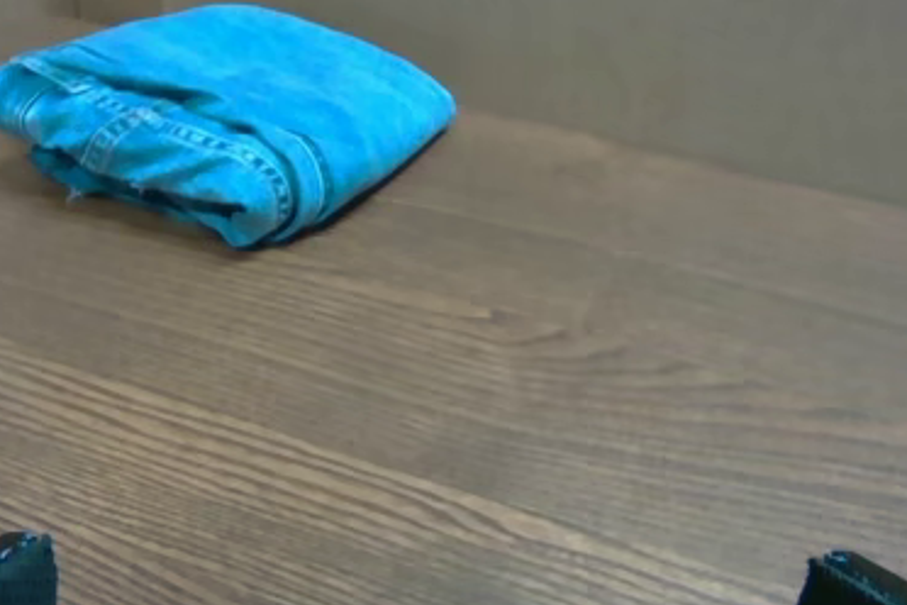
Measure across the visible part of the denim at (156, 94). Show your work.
Real size ≈ 21.3 cm
Edges: (30, 52), (390, 174)
Size in pixels = √((390 - 30)² + (174 - 52)²) = 380 px
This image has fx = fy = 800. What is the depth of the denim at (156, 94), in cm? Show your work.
Distance from the camera = focal length · real size / size in pixels = 800 · 21.3 / 380 = 44.8 cm
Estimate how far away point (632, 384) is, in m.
0.378
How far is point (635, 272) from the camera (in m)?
0.459
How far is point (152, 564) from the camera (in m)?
0.272
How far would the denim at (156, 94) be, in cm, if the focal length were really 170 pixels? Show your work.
Distance from the camera = focal length · real size / size in pixels = 170 · 21.3 / 380 = 9.5 cm
